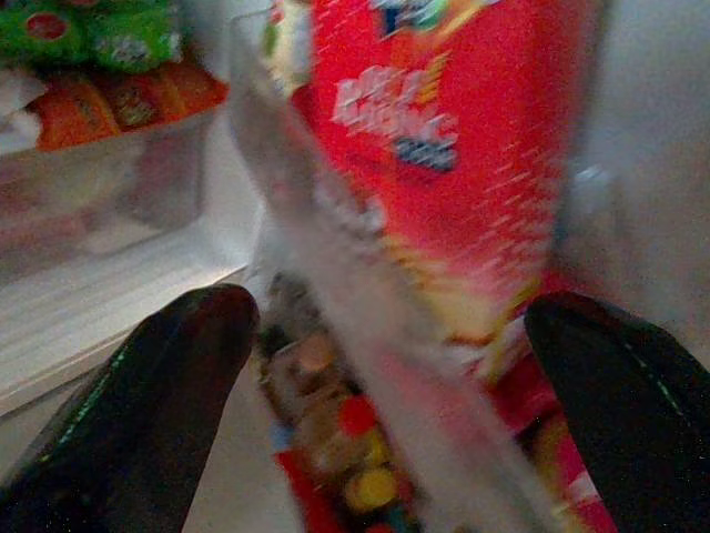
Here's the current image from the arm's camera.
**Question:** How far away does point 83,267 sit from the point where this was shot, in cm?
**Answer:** About 63.3 cm.

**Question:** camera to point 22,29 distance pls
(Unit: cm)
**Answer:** Roughly 38.9 cm from the viewpoint.

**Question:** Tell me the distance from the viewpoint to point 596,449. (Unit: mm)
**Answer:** 78 mm or so.

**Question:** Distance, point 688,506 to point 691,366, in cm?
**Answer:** Just about 2.0 cm.

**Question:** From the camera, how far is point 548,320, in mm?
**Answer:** I'd say 93 mm.

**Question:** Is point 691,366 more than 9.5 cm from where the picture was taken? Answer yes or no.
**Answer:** no

